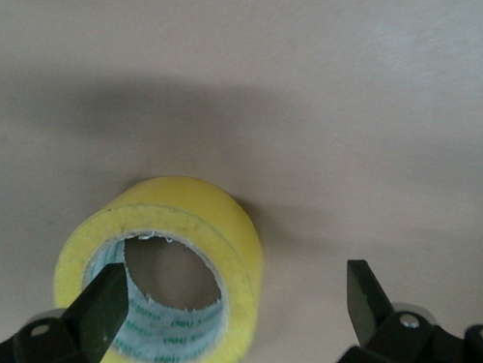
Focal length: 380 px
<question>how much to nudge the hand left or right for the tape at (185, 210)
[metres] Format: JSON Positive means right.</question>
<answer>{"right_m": -0.025}</answer>
